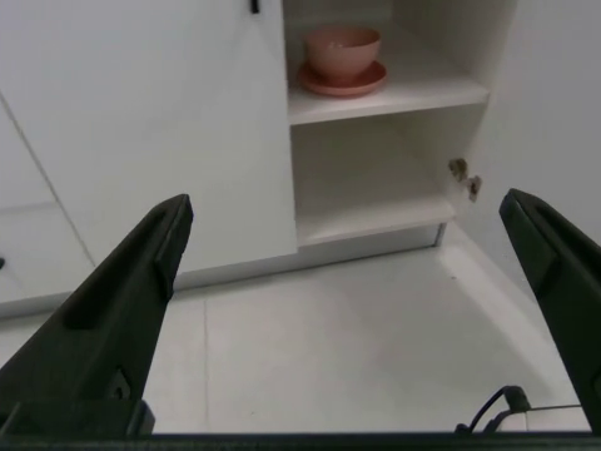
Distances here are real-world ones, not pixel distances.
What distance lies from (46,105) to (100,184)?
13.4 centimetres

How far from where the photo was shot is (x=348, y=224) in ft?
2.871

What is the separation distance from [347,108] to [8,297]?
0.705m

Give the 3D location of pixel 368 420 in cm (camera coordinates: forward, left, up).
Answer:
(68.7, -11.7, -33.0)

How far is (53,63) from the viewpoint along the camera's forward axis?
550mm

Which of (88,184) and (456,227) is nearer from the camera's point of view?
(88,184)

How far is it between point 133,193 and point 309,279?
0.404m

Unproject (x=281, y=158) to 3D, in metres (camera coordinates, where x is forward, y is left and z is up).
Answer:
(0.687, 0.030, 0.110)

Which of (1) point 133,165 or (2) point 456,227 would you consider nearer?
(1) point 133,165

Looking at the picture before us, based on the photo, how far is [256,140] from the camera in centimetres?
66.0

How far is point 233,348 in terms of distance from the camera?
797 millimetres

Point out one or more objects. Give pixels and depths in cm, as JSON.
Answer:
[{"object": "bowl", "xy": [342, 50], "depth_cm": 68.9}]

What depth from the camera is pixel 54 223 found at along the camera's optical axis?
2.294ft

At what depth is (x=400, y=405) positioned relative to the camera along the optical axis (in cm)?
70.2

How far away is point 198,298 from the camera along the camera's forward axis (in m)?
0.883

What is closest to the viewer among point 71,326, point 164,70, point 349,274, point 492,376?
point 71,326

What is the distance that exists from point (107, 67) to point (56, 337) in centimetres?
57.4

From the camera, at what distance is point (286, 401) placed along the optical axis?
719mm
